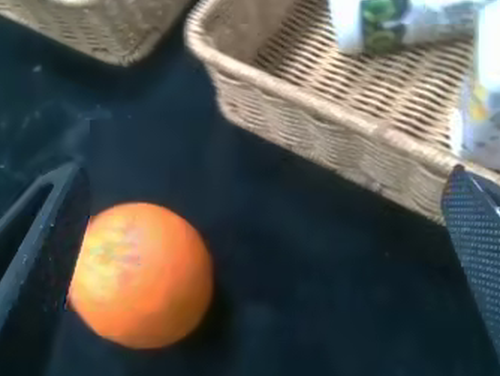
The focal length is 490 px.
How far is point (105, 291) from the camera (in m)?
0.23
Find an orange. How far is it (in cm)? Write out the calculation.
Pixel: (141, 282)
Endpoints: (124, 345), (164, 209)
Span in pixels = √((164 − 124)² + (345 − 209)²) = 142 px
True span ≈ 6.9 cm
Depth = focal length × true span / span in pixels = 490 × 6.9 / 142 = 23.8 cm
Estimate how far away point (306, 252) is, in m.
0.28
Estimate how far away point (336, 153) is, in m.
0.27
